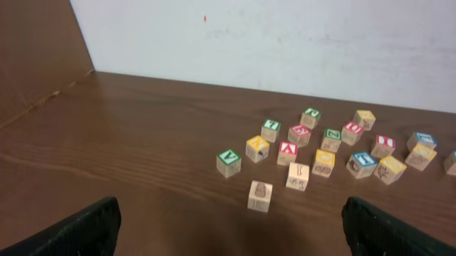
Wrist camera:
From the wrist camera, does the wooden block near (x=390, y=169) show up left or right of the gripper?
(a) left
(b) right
(b)
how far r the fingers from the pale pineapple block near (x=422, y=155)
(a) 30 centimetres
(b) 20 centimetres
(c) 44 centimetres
(c)
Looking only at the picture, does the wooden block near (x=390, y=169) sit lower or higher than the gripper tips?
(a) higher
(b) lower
(a)
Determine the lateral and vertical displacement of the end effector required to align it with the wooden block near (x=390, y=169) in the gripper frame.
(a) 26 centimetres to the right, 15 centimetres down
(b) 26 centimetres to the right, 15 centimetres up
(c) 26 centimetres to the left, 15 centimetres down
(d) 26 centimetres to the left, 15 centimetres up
(a)
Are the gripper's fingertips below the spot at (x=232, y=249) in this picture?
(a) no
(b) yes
(a)
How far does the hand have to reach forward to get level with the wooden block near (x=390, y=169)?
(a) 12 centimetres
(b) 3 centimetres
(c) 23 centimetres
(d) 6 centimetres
(c)
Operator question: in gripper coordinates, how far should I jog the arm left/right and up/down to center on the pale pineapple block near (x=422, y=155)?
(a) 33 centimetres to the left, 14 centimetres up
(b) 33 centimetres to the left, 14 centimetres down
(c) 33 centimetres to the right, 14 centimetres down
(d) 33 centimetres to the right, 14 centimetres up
(c)
